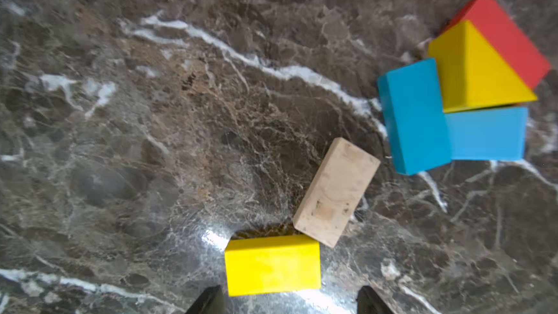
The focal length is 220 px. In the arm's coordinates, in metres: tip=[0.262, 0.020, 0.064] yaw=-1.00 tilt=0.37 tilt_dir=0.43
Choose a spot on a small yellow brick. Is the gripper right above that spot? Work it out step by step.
Small yellow brick: pixel (272, 265)
Where the gripper would land: (284, 254)
Gap right in the image ≈ -0.008 m
Gap up in the image ≈ -0.007 m
Image right, in the arm's axes = (cos(yaw), sin(yaw)) = (cos(-1.00), sin(-1.00)) = (0.540, -0.841)
Image up, in the arm's axes = (-sin(yaw), cos(yaw)) = (0.841, 0.540)
Move = gap right × image right + gap up × image up = -0.008 × (0.540, -0.841) + (-0.007) × (0.841, 0.540) = (-0.010, 0.003) m
New position = tip + move = (0.262, 0.020) + (-0.010, 0.003) = (0.252, 0.023) m
Distance to move = √((-0.010)² + 0.003²) = 0.010 m
Lined up (within 0.02 m)? 0.010 < 0.02, so yes
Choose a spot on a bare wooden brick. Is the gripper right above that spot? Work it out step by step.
Bare wooden brick: pixel (337, 191)
Where the gripper would land: (284, 254)
Gap right in the image ≈ 0.032 m
Gap up in the image ≈ 0.037 m
Image right, in the arm's axes = (cos(yaw), sin(yaw)) = (cos(-1.00), sin(-1.00)) = (0.540, -0.841)
Image up, in the arm's axes = (-sin(yaw), cos(yaw)) = (0.841, 0.540)
Move = gap right × image right + gap up × image up = 0.032 × (0.540, -0.841) + 0.037 × (0.841, 0.540) = (0.048, -0.007) m
New position = tip + move = (0.262, 0.020) + (0.048, -0.007) = (0.310, 0.013) m
Distance to move = √(0.048² + (-0.007)²) = 0.049 m
Lined up (within 0.02 m)? 0.049 ≥ 0.02, so no
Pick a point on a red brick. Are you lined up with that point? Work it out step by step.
Red brick: pixel (506, 36)
Where the gripper would land: (284, 254)
Gap right in the image ≈ 0.129 m
Gap up in the image ≈ 0.121 m
Image right, in the arm's axes = (cos(yaw), sin(yaw)) = (cos(-1.00), sin(-1.00)) = (0.540, -0.841)
Image up, in the arm's axes = (-sin(yaw), cos(yaw)) = (0.841, 0.540)
Move = gap right × image right + gap up × image up = 0.129 × (0.540, -0.841) + 0.121 × (0.841, 0.540) = (0.171, -0.043) m
New position = tip + move = (0.262, 0.020) + (0.171, -0.043) = (0.433, -0.023) m
Distance to move = √(0.171² + (-0.043)²) = 0.176 m
Lined up (within 0.02 m)? 0.176 ≥ 0.02, so no
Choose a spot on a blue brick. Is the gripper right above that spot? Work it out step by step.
Blue brick: pixel (414, 116)
Where the gripper would land: (284, 254)
Gap right in the image ≈ 0.078 m
Gap up in the image ≈ 0.078 m
Image right, in the arm's axes = (cos(yaw), sin(yaw)) = (cos(-1.00), sin(-1.00)) = (0.540, -0.841)
Image up, in the arm's axes = (-sin(yaw), cos(yaw)) = (0.841, 0.540)
Move = gap right × image right + gap up × image up = 0.078 × (0.540, -0.841) + 0.078 × (0.841, 0.540) = (0.108, -0.023) m
New position = tip + move = (0.262, 0.020) + (0.108, -0.023) = (0.370, -0.003) m
Distance to move = √(0.108² + (-0.023)²) = 0.110 m
Lined up (within 0.02 m)? 0.110 ≥ 0.02, so no
